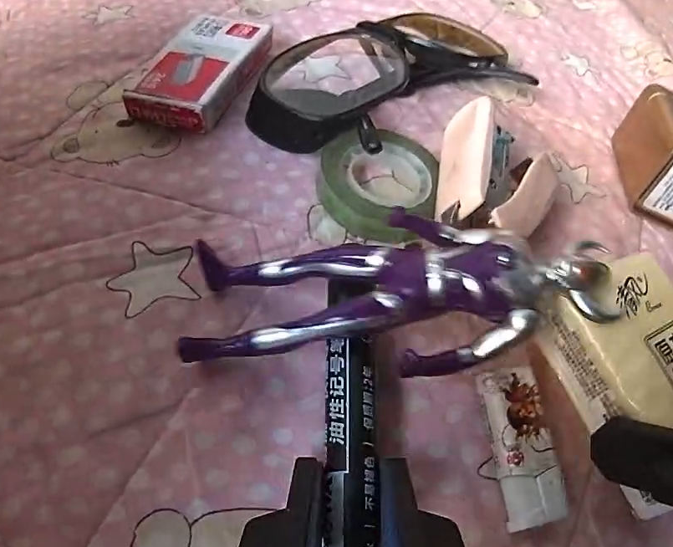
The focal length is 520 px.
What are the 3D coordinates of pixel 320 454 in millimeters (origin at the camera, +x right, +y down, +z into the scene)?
(-4, 47, 130)

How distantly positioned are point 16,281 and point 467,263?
0.452 feet

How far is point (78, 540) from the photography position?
0.349ft

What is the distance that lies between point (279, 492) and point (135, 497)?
0.125 ft

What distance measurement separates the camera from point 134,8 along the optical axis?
0.25 m

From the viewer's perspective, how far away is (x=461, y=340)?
0.515 ft

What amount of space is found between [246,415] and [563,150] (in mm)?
187

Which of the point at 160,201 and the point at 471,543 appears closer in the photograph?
the point at 471,543

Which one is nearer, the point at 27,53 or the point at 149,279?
the point at 149,279

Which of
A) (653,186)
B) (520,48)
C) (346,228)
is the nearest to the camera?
(346,228)

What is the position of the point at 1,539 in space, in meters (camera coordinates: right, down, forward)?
(-0.090, 0.066, 0.101)

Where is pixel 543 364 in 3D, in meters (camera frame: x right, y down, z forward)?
(0.067, 0.028, 0.155)

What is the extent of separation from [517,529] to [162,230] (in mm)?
142

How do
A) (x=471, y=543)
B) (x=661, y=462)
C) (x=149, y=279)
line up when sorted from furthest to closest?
(x=149, y=279) → (x=471, y=543) → (x=661, y=462)

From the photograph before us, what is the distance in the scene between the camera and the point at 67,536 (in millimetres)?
106

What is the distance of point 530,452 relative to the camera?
0.13m

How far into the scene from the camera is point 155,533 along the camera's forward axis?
111 mm

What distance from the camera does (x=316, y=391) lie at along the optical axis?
0.460 feet

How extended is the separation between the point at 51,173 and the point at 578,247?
0.664 ft

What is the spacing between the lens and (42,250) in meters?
0.15

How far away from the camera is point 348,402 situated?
12.5 cm

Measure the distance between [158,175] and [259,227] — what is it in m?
0.04

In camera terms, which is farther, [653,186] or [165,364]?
[653,186]
